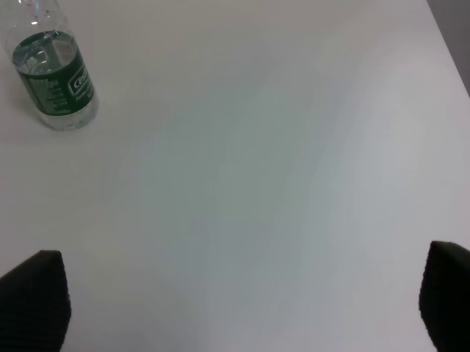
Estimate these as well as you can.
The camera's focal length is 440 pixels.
<question>Where do I need to move, side to side and up and down, to be pointing at the bottle located at (37,36) in cm? Round it.</question>
<answer>left: 17 and up: 4</answer>
<question>How far to go forward till I'm level with the bottle located at (37,36) in cm? Round it. Just the number.</question>
<answer>29</answer>
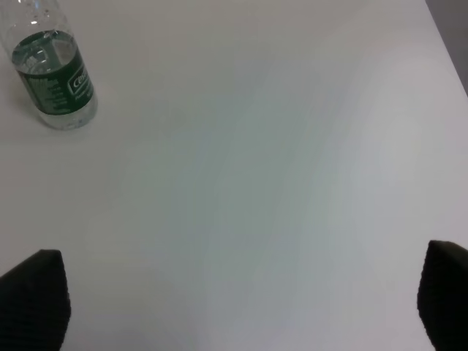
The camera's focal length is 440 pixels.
<question>Where do I need to move, side to side and up and down, to be pointing at the bottle located at (36,34) in cm? Round it.</question>
<answer>left: 17 and up: 4</answer>
<question>How far to go forward till I'm level with the bottle located at (36,34) in cm? Round it. Just the number.</question>
<answer>29</answer>
